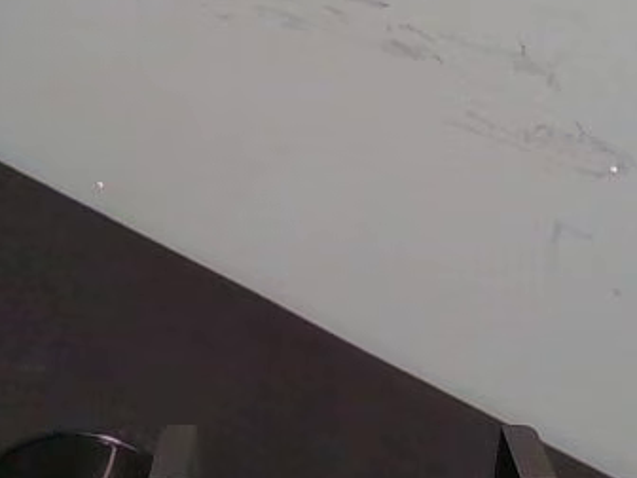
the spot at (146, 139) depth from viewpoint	43.9 centimeters
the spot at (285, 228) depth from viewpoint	43.3 centimeters
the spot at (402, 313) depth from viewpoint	43.0 centimeters
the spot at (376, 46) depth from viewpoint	37.7 centimeters
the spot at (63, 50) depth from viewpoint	43.5 centimeters
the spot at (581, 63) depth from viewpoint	35.0 centimeters
